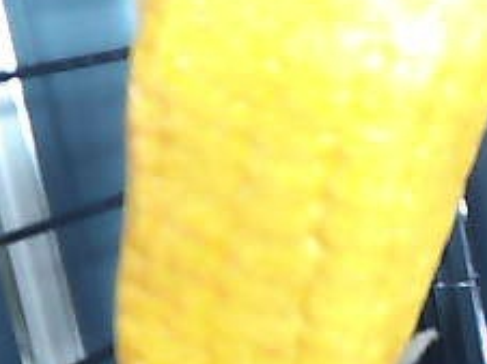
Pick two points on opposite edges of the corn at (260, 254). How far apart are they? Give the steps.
Physical size ~ 3.1 cm
Edge pixels: (125, 235), (430, 279)
Size in pixels = sqrt((430 - 125)**2 + (279 - 235)**2) = 308 px
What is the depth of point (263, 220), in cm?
9.0
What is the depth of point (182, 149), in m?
0.09
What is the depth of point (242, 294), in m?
0.09
